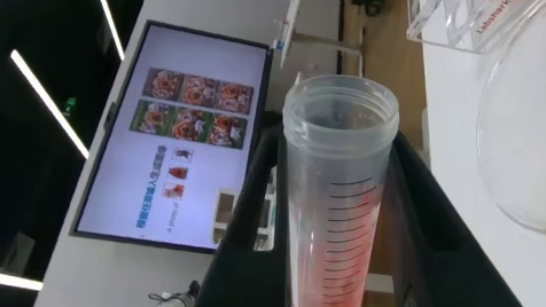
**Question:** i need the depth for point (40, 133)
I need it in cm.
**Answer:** 438.6

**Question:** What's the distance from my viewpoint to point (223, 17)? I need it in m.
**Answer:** 3.794

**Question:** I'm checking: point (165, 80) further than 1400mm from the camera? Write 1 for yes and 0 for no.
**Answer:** 1

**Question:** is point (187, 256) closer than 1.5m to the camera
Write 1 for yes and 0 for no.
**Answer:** 0

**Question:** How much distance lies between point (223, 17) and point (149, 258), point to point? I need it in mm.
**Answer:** 2387

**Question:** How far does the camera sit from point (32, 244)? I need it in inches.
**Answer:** 176.6

